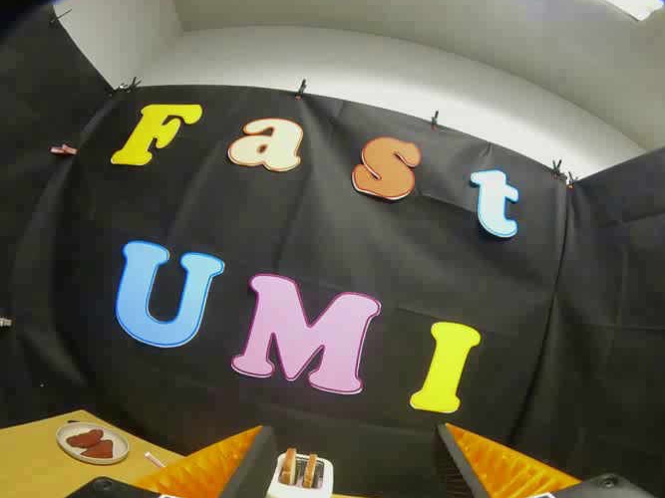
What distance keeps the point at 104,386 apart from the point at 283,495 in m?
0.73

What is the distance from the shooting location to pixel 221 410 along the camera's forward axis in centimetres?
71.9

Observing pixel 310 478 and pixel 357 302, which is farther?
pixel 357 302

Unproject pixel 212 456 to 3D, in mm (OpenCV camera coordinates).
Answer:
(-52, 94, 102)

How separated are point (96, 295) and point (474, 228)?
118.4cm

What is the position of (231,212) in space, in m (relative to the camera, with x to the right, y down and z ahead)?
(-0.288, -0.126, 0.909)

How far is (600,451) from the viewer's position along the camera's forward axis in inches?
18.27

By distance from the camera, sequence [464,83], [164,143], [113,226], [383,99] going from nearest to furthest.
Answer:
[113,226]
[164,143]
[383,99]
[464,83]

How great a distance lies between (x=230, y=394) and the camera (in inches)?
28.88

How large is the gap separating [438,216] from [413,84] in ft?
3.01

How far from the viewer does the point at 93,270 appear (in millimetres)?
851

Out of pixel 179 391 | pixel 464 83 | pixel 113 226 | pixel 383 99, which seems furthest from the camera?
pixel 464 83

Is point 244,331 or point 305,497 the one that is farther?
point 244,331

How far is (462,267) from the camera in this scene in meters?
0.86

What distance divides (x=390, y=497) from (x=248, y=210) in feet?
3.34

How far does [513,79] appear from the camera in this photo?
1506 millimetres

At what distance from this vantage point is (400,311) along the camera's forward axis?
2.671ft

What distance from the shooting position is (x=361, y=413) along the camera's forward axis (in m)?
0.72

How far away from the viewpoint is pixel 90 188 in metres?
0.95

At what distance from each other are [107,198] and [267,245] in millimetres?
649

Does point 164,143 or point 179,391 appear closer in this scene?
point 179,391

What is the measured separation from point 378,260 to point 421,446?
595mm

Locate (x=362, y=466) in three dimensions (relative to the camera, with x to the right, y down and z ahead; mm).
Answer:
(67, 646, 670)
